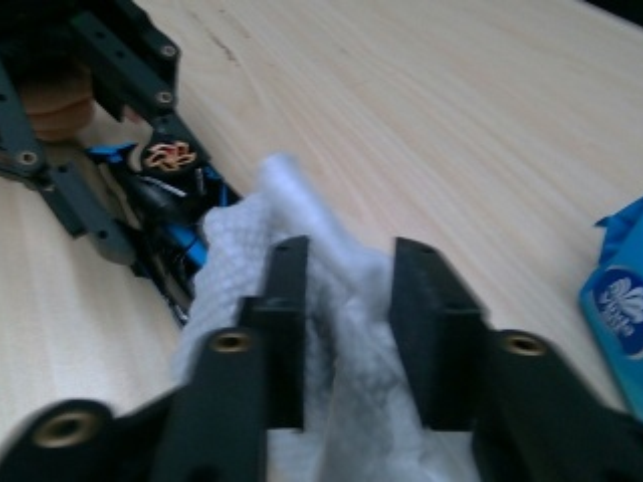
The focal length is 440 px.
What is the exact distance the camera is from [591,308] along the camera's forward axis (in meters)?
0.182

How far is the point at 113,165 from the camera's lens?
6.50 inches

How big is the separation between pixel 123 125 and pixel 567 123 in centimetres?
28.3

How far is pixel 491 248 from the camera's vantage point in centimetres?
21.7

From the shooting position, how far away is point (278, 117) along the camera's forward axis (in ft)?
0.911

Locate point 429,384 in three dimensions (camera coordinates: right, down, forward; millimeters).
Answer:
(18, 24, 74)

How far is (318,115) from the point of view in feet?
0.924

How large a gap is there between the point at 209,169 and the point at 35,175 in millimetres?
61

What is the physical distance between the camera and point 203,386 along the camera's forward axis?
0.189 feet

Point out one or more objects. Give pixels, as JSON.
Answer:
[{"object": "crumpled white wet wipe", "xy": [284, 235]}]

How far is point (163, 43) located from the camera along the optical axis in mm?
180

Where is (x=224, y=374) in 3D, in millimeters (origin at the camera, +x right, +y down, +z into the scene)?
(-14, 19, 60)

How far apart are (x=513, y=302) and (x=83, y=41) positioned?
0.210 m

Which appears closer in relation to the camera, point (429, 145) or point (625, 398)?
point (625, 398)

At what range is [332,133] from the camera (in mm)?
270

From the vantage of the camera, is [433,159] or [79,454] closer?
[79,454]

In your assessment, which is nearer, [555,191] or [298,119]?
[555,191]

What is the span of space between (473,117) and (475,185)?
0.220 feet
